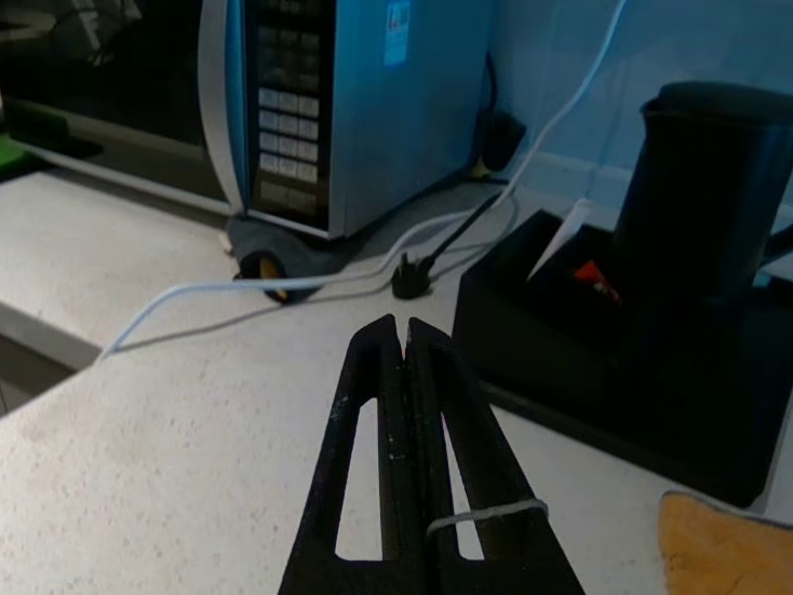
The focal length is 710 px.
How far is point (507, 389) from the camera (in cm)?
51.1
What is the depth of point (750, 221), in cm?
58.4
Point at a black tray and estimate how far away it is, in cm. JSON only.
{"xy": [659, 379], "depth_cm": 54.2}
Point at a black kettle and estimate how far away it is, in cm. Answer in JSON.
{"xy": [698, 239], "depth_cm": 58.8}
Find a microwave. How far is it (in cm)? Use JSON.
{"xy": [270, 102], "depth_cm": 63.6}
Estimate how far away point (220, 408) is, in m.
0.511
